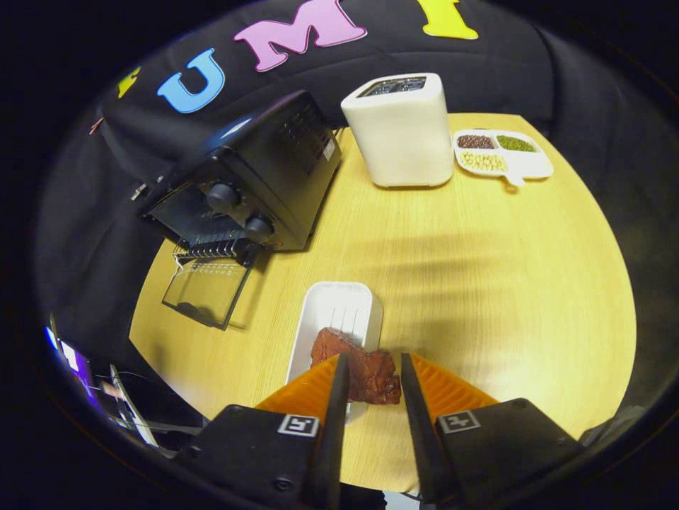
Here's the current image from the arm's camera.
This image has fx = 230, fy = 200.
How far does the open toaster oven @ 250,184 lie from the point of view of this shot?
Answer:
It's roughly 8.6in from the lens.
Given 12in, is the meat @ 367,372 nearer the camera than that? True or false?
Answer:
True.
which is nearer, the point at 369,251 or the point at 411,298
Answer:
The point at 411,298 is closest.
Measure how far the meat @ 367,372 and the white tray @ 335,312 are from each other.
Answer:
I get 4.3in.
What's the depth to the point at 511,227?
Answer:
Close to 8.6in.
Is the point at 290,341 at a shallower depth than the point at 207,363? True or false?
Answer:
True.
What's the length of the vector from the point at 511,227 to the point at 411,298?
Answer:
6.2in
